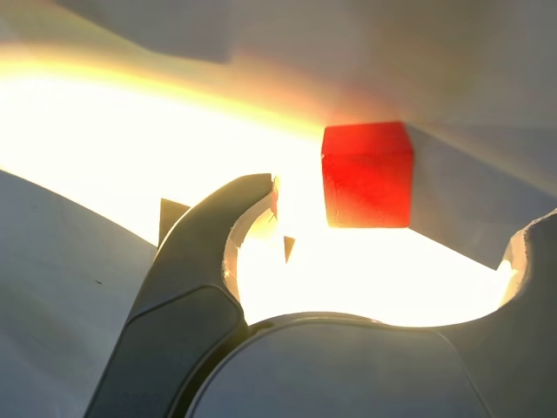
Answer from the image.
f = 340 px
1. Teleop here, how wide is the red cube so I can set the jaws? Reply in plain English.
The red cube: about 3.8cm.
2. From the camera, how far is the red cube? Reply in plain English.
Looks like 14.7cm.
